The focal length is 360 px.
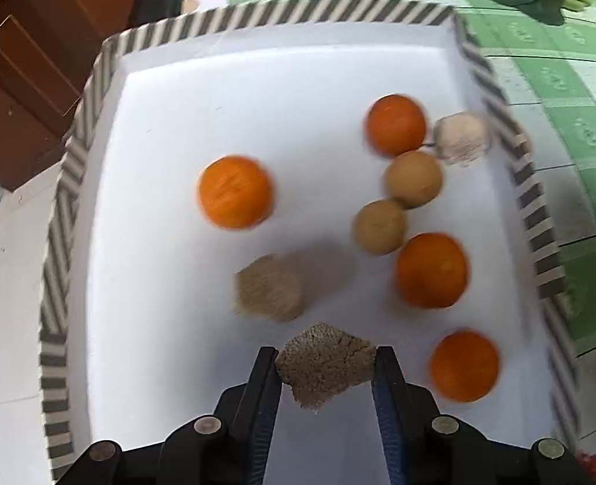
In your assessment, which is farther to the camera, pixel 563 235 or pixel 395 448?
pixel 563 235

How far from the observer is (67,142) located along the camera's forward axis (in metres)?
0.15

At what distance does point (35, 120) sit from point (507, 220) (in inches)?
55.49

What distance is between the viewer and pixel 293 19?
0.614 ft

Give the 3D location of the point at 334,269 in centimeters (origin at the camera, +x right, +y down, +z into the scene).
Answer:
(1.6, 1.2, 16.0)

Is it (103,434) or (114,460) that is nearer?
(114,460)

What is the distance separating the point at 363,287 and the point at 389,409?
7.6cm

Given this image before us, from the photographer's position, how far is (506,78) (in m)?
0.19

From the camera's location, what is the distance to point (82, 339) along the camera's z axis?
0.494 ft

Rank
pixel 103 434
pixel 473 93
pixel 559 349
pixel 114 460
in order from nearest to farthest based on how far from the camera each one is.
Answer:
pixel 114 460 < pixel 559 349 < pixel 103 434 < pixel 473 93

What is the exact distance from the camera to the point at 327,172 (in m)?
0.18

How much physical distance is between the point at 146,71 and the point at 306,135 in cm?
12.6

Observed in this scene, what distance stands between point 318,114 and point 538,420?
0.637 feet

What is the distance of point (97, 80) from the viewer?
173 millimetres

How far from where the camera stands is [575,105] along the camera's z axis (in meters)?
0.18

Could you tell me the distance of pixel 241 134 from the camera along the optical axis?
0.19 m

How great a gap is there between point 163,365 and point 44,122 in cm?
133.3

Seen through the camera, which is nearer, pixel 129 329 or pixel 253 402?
pixel 253 402

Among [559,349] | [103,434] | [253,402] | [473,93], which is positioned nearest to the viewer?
[253,402]

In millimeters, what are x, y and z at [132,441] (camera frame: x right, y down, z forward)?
(-81, 92, 138)

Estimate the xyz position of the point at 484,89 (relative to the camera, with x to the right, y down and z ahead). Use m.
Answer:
(0.100, -0.086, 0.165)

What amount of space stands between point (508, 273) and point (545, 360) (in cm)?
4.7

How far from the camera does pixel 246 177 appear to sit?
147mm
